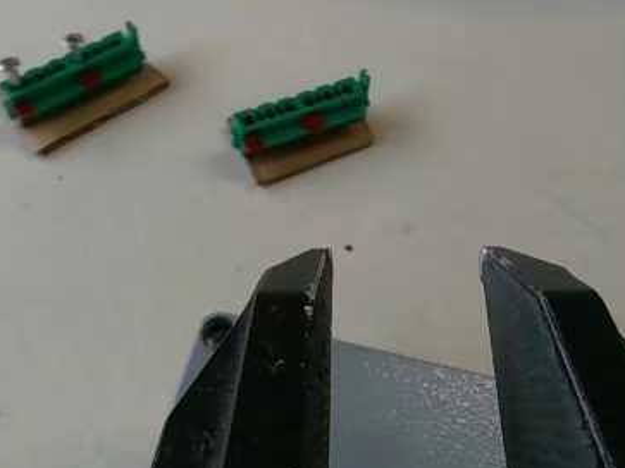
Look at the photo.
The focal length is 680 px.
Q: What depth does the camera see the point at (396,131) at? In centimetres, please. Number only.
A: 23.9
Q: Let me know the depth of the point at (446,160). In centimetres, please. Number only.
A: 23.4
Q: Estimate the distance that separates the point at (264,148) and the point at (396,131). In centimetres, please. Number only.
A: 5.0
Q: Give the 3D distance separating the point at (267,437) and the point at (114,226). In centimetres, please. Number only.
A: 16.4
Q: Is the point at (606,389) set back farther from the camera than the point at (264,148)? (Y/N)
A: N
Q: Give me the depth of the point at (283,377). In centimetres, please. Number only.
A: 6.8
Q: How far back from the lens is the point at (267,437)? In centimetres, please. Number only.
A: 6.2
